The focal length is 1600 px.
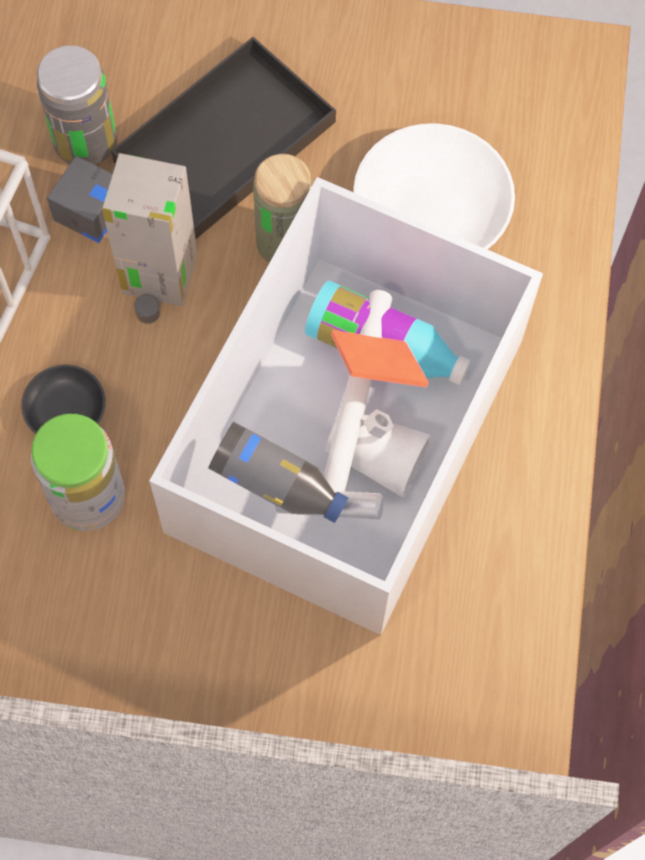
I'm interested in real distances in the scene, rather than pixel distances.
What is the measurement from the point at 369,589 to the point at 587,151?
2.167 ft

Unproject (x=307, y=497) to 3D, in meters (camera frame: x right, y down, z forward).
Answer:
(-0.015, 0.067, 1.592)

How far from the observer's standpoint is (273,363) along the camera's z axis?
70.99 inches

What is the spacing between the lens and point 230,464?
1.591 meters

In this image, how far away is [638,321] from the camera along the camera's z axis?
2.200 m

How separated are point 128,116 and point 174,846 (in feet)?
3.250

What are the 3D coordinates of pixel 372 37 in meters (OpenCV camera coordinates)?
(0.061, -0.483, 1.965)

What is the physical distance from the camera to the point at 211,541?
5.484ft

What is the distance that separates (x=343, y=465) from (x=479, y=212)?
1.292 ft

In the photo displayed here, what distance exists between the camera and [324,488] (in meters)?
1.601

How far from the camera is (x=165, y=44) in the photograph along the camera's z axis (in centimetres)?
195.8

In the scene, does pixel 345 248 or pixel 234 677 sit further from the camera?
pixel 345 248

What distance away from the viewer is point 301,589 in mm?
1680

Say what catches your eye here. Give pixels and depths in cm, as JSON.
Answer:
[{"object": "cylinder", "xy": [147, 308], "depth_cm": 180.5}, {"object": "nut", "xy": [378, 424], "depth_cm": 168.2}]

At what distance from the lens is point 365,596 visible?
5.207 feet

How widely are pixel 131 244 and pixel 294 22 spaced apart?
0.436 meters
